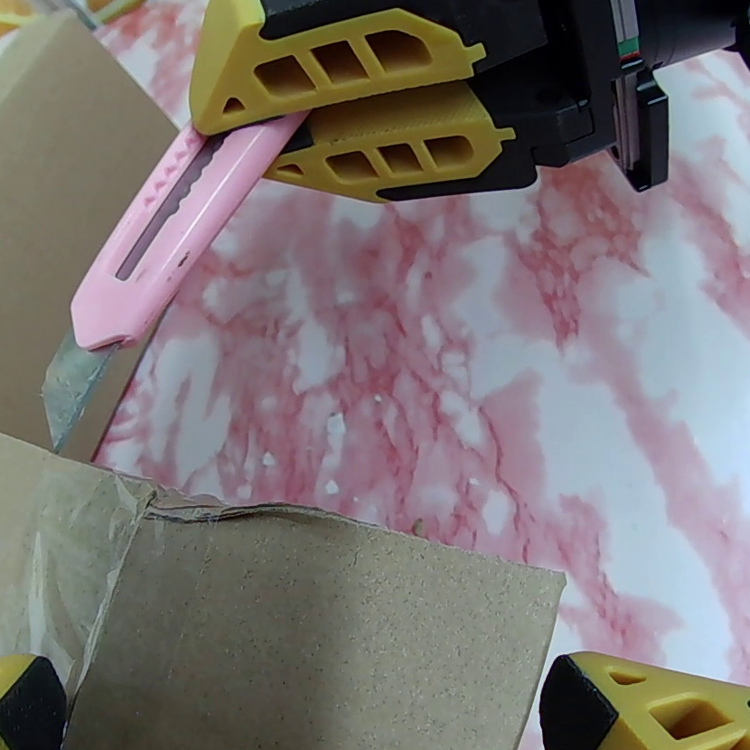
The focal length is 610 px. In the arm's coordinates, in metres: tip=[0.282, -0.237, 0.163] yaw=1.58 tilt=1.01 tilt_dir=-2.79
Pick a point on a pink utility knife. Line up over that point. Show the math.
Pink utility knife: pixel (203, 178)
Where the gripper would land: (267, 676)
Offset right in the image ≈ -0.001 m
Offset up in the image ≈ 0.087 m
Image right, in the arm's axes = (cos(yaw), sin(yaw)) = (cos(1.58), sin(1.58)) = (-0.009, 1.000)
Image up, in the arm's axes = (-sin(yaw), cos(yaw)) = (-1.000, -0.009)
Move = offset right * image right + offset up * image up = -0.001 * (-0.009, 1.000) + 0.087 * (-1.000, -0.009) = (-0.087, -0.002) m
Target = tip + move = (0.282, -0.237) + (-0.087, -0.002) = (0.195, -0.239) m
Length of the move = sqrt((-0.087)^2 + (-0.002)^2) = 0.087 m
Lined up already (within 0.02 m)? 0.087 >= 0.02, so no
